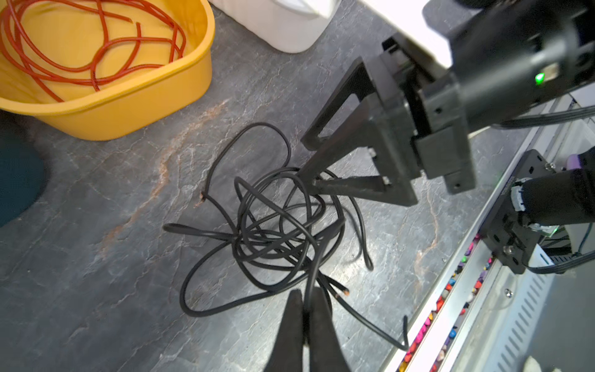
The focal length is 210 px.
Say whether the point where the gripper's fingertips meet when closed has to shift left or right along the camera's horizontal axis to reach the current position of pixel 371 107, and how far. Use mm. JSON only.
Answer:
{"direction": "right", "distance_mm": 35}

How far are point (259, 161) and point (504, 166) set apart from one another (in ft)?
1.219

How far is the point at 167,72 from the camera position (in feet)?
0.514

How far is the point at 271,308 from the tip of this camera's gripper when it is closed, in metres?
0.117

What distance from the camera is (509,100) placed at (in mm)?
103

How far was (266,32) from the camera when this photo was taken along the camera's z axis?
24.6 cm

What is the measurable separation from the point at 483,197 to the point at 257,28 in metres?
0.366

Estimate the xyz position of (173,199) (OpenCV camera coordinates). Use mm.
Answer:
(-120, 15, 195)

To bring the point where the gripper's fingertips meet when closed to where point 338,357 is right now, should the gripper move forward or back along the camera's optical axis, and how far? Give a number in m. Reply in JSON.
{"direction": "back", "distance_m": 0.034}

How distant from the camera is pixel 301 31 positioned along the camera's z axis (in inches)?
9.29

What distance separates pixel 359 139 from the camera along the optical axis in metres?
0.111

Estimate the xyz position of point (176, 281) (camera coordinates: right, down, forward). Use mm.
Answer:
(-108, 79, 180)

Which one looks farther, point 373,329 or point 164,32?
point 164,32

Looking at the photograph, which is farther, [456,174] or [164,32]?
[164,32]

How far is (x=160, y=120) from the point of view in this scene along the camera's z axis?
21.1 cm

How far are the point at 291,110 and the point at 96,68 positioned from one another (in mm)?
195

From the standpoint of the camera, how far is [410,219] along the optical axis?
10.01 inches

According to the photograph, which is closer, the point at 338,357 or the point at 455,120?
the point at 338,357

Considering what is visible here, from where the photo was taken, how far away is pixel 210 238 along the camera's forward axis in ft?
0.640

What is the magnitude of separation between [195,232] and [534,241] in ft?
1.406

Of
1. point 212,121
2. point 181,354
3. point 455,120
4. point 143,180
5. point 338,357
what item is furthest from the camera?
point 212,121

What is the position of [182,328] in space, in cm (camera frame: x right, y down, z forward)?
(-9.9, 11.3, 17.3)

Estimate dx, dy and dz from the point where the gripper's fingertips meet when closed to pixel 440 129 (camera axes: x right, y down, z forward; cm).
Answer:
(6.5, -7.4, 0.2)

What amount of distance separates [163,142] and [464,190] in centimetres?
24.7

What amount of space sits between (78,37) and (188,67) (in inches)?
5.63

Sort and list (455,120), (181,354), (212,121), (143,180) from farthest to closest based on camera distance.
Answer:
(212,121) → (143,180) → (181,354) → (455,120)

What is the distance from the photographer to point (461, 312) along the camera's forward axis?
247 mm
